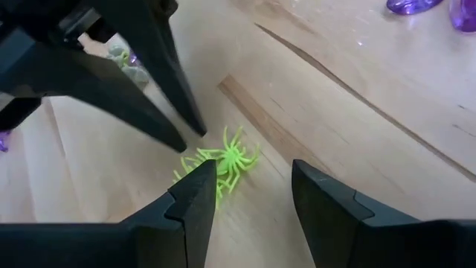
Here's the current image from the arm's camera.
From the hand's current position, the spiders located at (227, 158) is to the left.
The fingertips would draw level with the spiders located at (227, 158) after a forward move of 2 centimeters.
